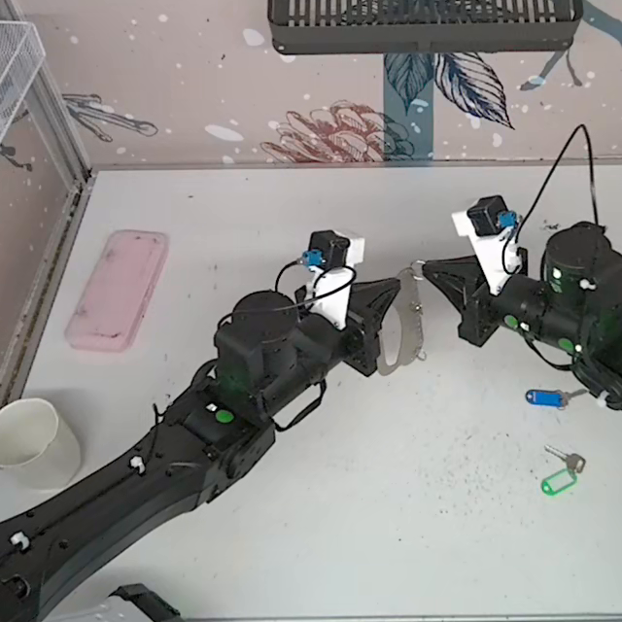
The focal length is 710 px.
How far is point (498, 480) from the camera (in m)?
0.883
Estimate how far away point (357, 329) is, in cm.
67.5
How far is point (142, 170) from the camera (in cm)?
129.2
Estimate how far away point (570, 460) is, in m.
0.903
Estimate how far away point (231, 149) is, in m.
1.281
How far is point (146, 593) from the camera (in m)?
0.695
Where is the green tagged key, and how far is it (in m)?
(559, 481), 0.883 m
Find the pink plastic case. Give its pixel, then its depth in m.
(109, 315), 1.030 m
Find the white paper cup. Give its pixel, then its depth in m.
(24, 429), 0.828 m
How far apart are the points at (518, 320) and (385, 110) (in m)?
0.614
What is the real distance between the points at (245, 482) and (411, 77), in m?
0.675
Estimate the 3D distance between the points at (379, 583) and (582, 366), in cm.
38.0
